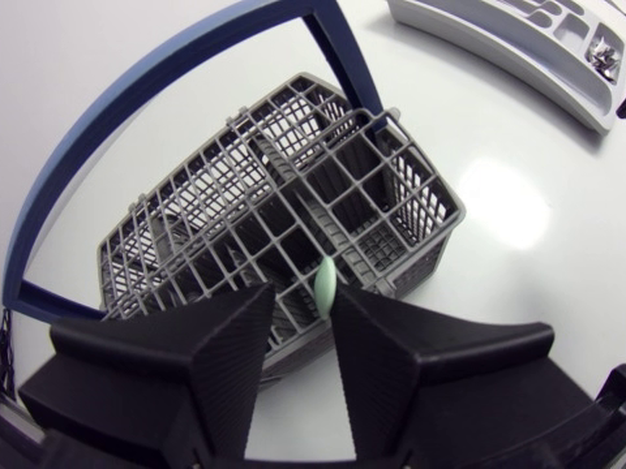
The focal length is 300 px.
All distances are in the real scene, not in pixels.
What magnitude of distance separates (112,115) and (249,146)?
114 mm

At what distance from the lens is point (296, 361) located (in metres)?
0.196

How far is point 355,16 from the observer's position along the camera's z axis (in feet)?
1.247

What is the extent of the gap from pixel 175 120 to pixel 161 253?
344 mm

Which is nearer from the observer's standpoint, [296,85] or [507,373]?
[507,373]

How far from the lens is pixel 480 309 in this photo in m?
0.206

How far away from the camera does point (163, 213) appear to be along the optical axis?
0.178 metres

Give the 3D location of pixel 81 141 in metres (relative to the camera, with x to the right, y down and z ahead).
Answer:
(-0.074, -0.028, 0.069)

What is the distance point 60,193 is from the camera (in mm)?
76

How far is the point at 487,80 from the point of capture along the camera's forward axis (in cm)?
27.0

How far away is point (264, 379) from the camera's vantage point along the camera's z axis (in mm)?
182

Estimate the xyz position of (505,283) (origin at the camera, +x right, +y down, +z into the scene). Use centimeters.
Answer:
(15.9, 4.3, 20.5)

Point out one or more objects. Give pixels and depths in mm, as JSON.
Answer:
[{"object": "pale green handle", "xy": [325, 282], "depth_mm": 99}]

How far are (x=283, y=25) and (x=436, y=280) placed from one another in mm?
480

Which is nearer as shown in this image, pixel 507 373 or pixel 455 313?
pixel 507 373

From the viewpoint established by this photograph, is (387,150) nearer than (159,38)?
Yes

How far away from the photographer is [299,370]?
0.236m

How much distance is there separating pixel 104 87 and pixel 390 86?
1.661 ft
